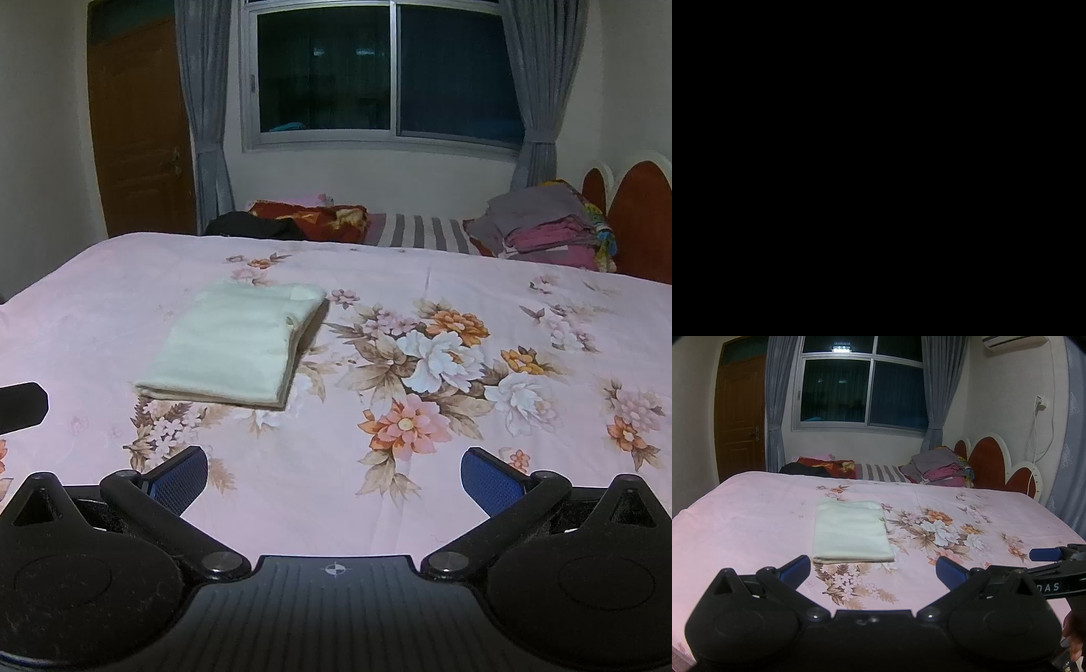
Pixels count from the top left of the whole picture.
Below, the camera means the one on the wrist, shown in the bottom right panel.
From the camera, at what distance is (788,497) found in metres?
0.64

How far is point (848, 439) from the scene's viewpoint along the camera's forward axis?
82.86 inches

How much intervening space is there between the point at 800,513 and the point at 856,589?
34.3 cm

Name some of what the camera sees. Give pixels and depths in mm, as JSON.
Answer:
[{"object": "pink floral bed", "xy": [749, 522], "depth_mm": 472}, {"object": "cream garment", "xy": [850, 532], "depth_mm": 440}]

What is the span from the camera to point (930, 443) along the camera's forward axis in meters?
2.15

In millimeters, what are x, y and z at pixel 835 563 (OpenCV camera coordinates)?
(-81, 107, 371)

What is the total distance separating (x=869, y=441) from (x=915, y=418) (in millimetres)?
648

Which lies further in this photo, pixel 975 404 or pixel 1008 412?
pixel 975 404

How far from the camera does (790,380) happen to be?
1679 millimetres

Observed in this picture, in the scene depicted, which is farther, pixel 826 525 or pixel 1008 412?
pixel 1008 412

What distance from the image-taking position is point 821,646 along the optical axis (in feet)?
0.14

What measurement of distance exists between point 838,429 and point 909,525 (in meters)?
1.85

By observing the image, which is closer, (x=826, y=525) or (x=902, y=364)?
(x=826, y=525)

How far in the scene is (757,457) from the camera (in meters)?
1.95

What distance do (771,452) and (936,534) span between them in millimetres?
2036

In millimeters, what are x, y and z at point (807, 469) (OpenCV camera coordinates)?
(-527, -314, 1389)

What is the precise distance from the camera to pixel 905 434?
2.15 meters

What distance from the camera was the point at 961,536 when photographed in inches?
21.29
